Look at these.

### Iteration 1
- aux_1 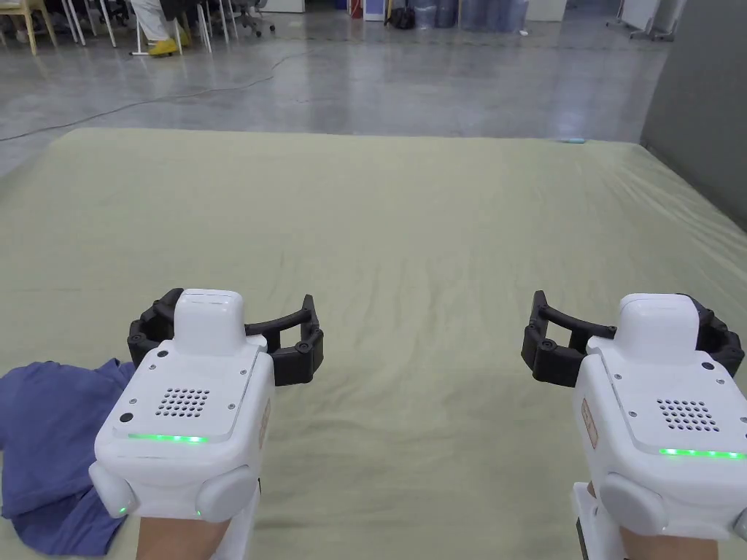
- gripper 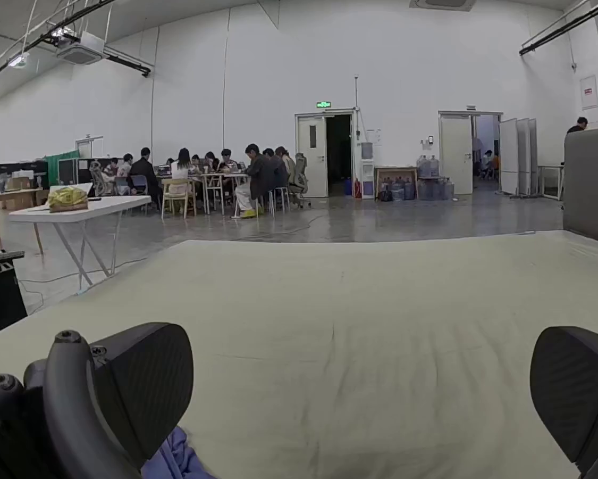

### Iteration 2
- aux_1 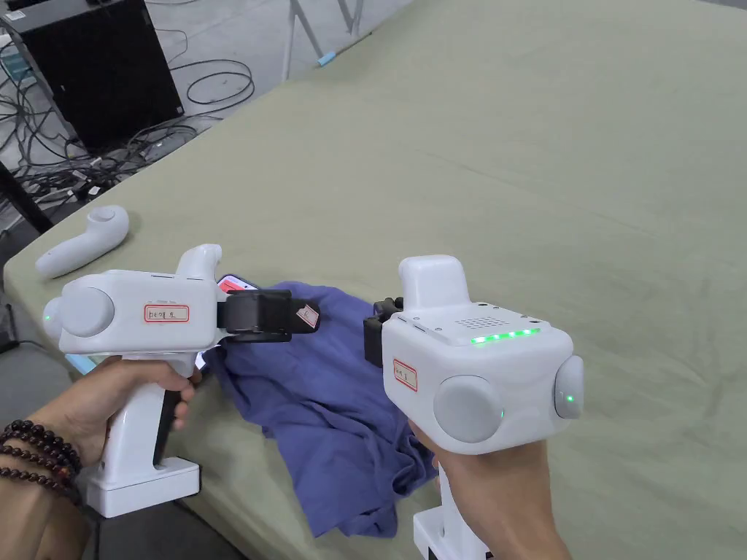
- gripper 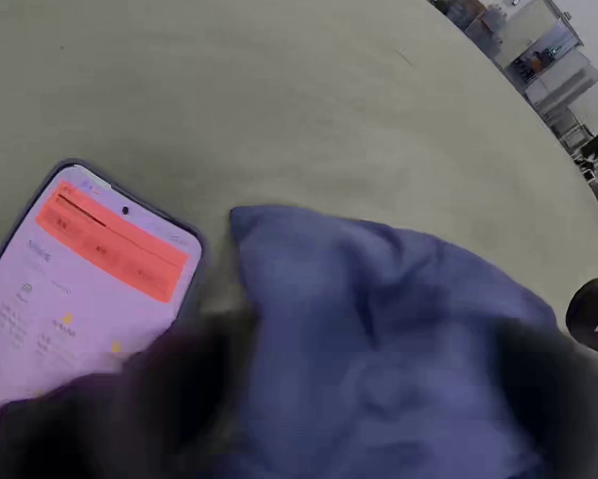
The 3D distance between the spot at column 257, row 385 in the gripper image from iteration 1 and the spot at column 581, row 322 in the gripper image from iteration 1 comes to 68 cm.
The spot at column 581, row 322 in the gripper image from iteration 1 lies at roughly 45 cm from the camera.
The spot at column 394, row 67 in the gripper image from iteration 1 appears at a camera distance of 626 cm.
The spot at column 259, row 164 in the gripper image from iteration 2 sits 18 cm from the camera.
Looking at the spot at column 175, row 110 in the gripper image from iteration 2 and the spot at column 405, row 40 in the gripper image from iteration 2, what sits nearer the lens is the spot at column 175, row 110 in the gripper image from iteration 2.
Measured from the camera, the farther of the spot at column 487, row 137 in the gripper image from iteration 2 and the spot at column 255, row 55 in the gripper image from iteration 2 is the spot at column 487, row 137 in the gripper image from iteration 2.
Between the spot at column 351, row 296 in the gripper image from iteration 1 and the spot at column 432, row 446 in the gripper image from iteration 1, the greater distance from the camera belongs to the spot at column 351, row 296 in the gripper image from iteration 1.
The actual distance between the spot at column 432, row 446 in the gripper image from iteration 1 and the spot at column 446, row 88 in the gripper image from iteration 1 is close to 779 cm.
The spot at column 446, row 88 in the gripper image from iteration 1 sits 610 cm from the camera.
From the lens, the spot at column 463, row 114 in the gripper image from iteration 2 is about 38 cm away.
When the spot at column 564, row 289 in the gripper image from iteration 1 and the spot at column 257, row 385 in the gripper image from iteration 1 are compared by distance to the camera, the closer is the spot at column 257, row 385 in the gripper image from iteration 1.
